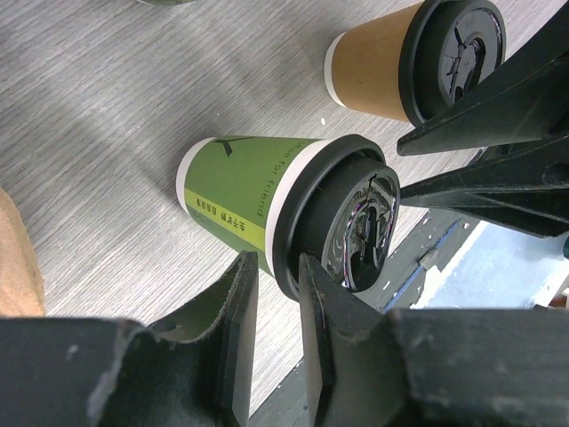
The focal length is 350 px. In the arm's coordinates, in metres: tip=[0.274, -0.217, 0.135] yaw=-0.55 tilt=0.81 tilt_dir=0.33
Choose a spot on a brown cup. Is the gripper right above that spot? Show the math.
Brown cup: at (404, 66)
Going straight down, the gripper lands at: (265, 250)
Error right in the image ~ 0.109 m
Error up in the image ~ 0.087 m
Image right, in the arm's axes = (cos(yaw), sin(yaw)) = (cos(-0.55), sin(-0.55)) = (0.853, -0.523)
Image up, in the arm's axes = (-sin(yaw), cos(yaw)) = (0.523, 0.853)
Move = error right * image right + error up * image up = 0.109 * (0.853, -0.523) + 0.087 * (0.523, 0.853) = (0.138, 0.017) m
Goal = tip + move = (0.274, -0.217) + (0.138, 0.017) = (0.412, -0.200) m
Distance to move = sqrt(0.138**2 + 0.017**2) = 0.139 m
Lined up (within 0.02 m)? 0.139 >= 0.02, so no
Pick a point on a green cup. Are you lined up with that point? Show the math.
Green cup: at (253, 190)
Going straight down, the gripper lands at: (265, 250)
Error right in the image ~ 0.004 m
Error up in the image ~ 0.024 m
Image right, in the arm's axes = (cos(yaw), sin(yaw)) = (cos(-0.55), sin(-0.55)) = (0.853, -0.523)
Image up, in the arm's axes = (-sin(yaw), cos(yaw)) = (0.523, 0.853)
Move = error right * image right + error up * image up = 0.004 * (0.853, -0.523) + 0.024 * (0.523, 0.853) = (0.016, 0.018) m
Goal = tip + move = (0.274, -0.217) + (0.016, 0.018) = (0.290, -0.199) m
Distance to move = sqrt(0.016**2 + 0.018**2) = 0.024 m
Lined up (within 0.02 m)? 0.024 >= 0.02, so no
